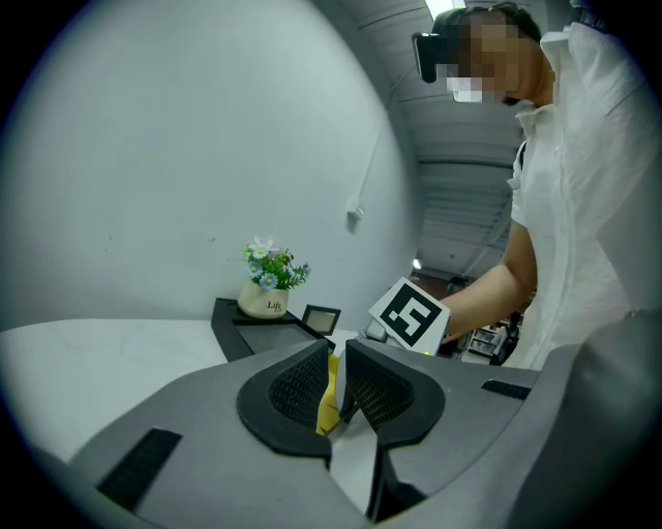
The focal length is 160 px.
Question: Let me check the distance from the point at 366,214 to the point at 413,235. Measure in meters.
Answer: about 1.299 m

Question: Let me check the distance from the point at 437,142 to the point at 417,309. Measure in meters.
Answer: about 1.907 m

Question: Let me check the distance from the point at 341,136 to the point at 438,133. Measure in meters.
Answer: about 1.299 m

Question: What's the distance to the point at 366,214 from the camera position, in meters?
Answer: about 0.874 m

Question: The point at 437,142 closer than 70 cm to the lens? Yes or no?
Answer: no

